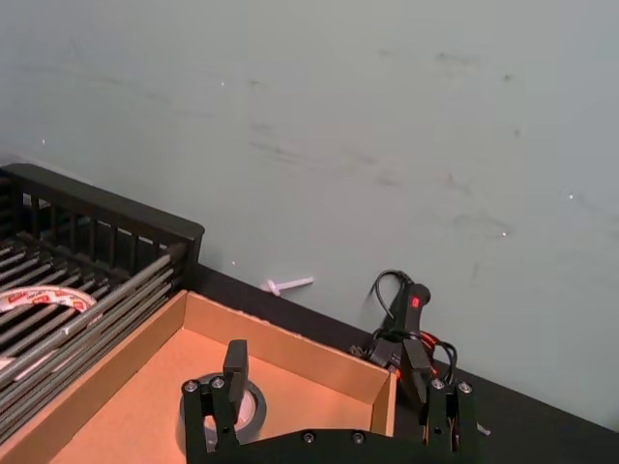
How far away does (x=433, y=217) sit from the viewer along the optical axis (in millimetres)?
376

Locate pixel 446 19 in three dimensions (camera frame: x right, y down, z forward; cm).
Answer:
(11.4, -18.5, 32.1)

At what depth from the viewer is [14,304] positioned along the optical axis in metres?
0.31

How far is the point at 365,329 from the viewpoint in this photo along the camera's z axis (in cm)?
43.9

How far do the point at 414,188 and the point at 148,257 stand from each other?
0.882ft

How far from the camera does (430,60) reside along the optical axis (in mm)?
333

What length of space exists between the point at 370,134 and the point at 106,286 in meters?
0.29

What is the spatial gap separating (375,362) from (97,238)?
0.30 metres

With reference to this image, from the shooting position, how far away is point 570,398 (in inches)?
15.70

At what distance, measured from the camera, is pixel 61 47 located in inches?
17.21

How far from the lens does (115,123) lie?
44.9 centimetres

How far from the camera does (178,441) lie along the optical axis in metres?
0.26

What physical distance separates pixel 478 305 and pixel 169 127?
1.272 ft

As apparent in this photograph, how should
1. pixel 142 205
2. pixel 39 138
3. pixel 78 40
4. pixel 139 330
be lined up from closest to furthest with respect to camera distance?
pixel 139 330 → pixel 142 205 → pixel 78 40 → pixel 39 138

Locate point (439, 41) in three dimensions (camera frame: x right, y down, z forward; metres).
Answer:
(0.110, -0.170, 0.327)

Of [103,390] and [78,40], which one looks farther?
[78,40]

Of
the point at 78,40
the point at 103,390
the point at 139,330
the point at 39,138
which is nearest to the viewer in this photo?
the point at 103,390

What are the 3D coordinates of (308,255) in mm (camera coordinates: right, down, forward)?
(-4, 20, 429)

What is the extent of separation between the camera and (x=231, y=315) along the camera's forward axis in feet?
1.12

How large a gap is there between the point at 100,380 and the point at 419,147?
321 mm

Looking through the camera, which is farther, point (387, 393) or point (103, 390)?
point (387, 393)

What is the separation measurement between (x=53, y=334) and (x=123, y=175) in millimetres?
299

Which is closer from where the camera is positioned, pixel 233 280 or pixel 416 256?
pixel 416 256
